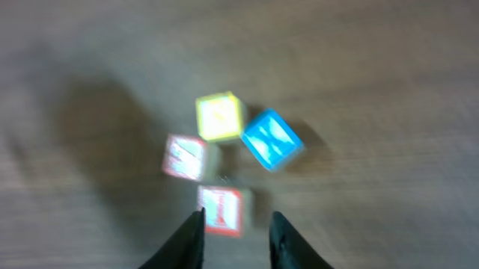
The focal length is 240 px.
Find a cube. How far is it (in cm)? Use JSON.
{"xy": [220, 110], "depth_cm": 17.5}
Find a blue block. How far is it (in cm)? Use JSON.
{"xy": [273, 143], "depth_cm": 16.0}
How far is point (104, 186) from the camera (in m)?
0.233
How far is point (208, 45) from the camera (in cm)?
22.3
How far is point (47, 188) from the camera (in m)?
0.256
